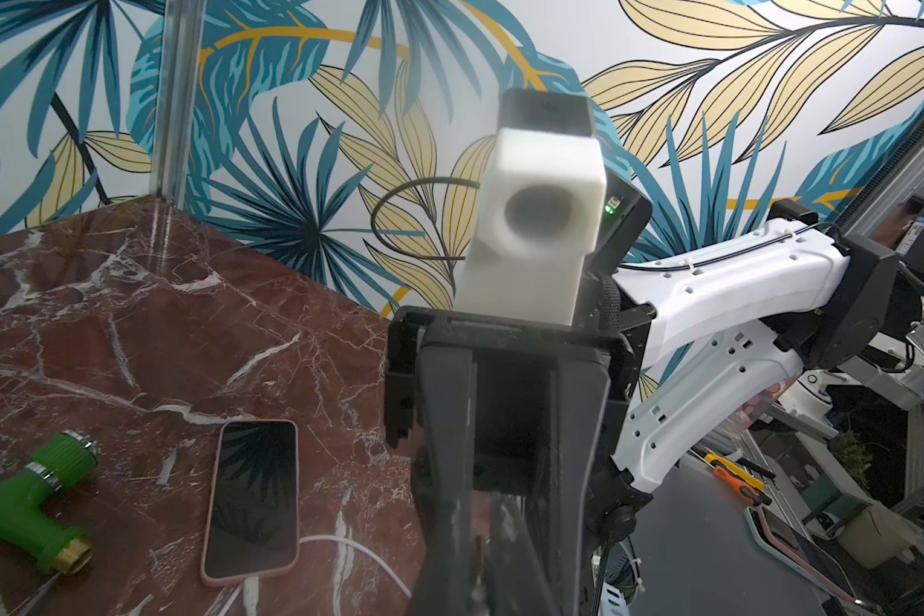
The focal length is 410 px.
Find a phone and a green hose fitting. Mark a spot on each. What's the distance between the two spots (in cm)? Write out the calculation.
Phone: at (254, 526), depth: about 36.9 cm
Green hose fitting: at (0, 504), depth: about 29.1 cm
Difference in the image plane: about 15.2 cm
Depth difference = 36.9 - 29.1 = 7.8 cm
Distance = sqrt(difference in the image plane^2 + depth difference^2) = sqrt(15.2^2 + 7.8^2) = 17.1 cm
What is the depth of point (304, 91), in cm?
64.4
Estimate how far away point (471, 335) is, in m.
0.16
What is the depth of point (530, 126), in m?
0.12
